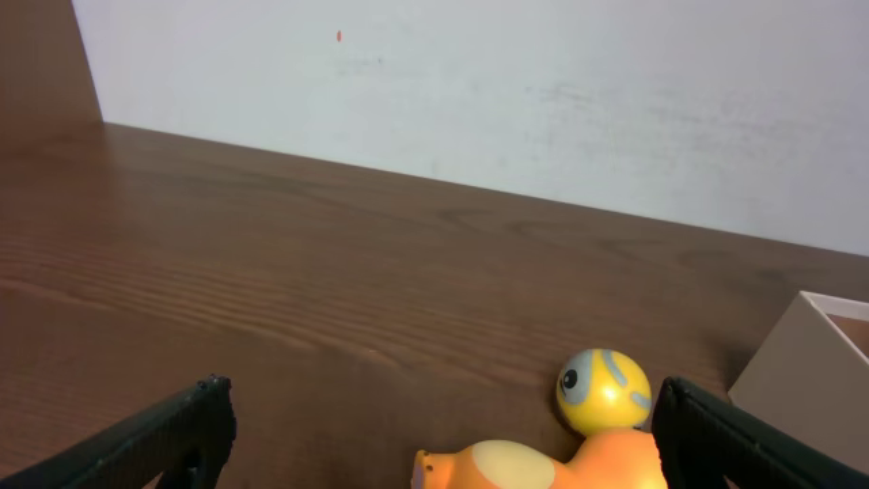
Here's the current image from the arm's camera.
Q1. How far does the hand have to reach forward to get level with the orange toy? Reply in plain English.
A1. 2.9 in forward.

Q2. How far across, left or right, is the orange toy from the jaws? Reply in plain English.
A2. Estimate: 3.5 in to the right.

Q3. How much up or down, in tool terms, separates the jaws' aim from the orange toy? Reply in plain English.
A3. Move 4.6 in down.

Q4. Is the ball on the gripper's right or left side? Reply in plain English.
A4. The answer is right.

Q5. How far in front of the end effector tip, along its axis, is the ball? Reply in plain English.
A5. About 5.1 in, forward only.

